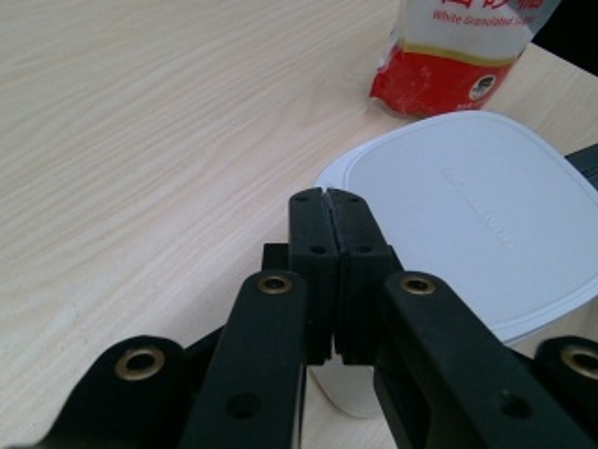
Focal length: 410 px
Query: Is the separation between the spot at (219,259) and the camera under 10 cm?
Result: No.
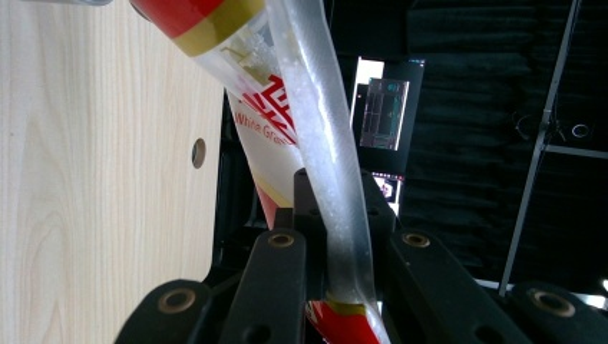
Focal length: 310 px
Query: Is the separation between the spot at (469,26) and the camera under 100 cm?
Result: No.
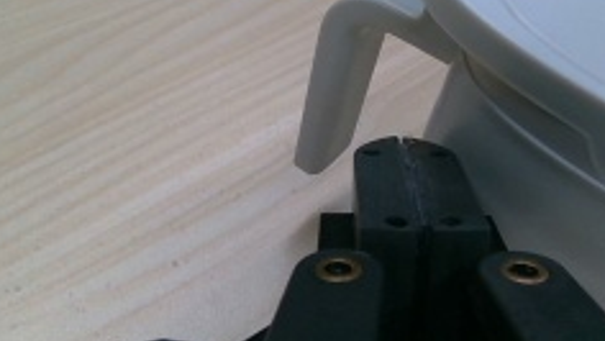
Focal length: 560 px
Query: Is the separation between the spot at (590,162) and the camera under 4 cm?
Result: No.
